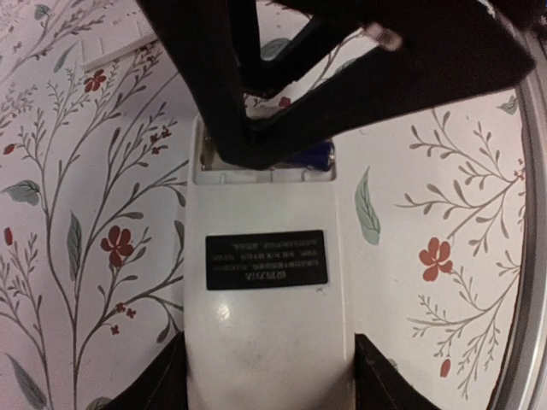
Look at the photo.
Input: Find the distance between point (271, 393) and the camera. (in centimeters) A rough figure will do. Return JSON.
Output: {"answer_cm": 7}
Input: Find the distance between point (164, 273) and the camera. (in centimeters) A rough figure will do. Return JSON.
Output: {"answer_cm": 10}
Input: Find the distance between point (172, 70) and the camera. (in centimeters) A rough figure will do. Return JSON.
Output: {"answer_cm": 13}
